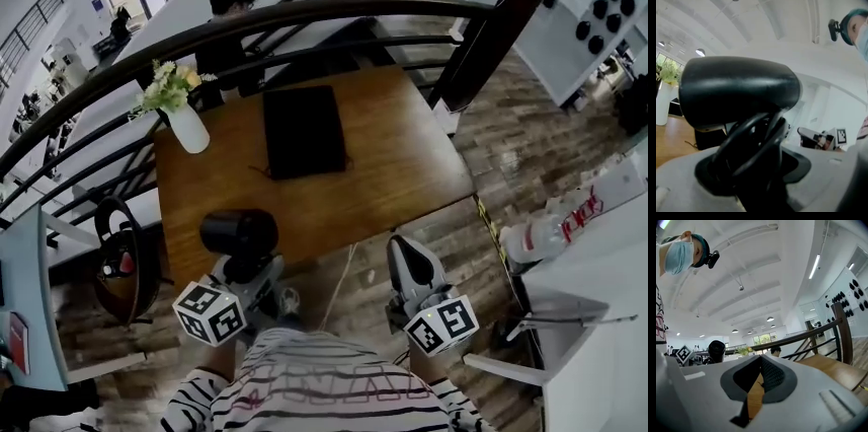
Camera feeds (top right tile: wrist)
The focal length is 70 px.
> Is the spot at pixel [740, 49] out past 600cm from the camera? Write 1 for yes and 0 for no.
0
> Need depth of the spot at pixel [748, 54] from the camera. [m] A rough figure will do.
Approx. 2.34m.
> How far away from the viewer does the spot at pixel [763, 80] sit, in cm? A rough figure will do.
Approx. 7cm.
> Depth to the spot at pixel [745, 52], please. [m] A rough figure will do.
Approx. 2.48m.
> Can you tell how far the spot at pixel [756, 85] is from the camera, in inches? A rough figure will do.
Approx. 3in.
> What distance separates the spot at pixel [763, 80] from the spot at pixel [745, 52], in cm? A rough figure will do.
Approx. 333cm.
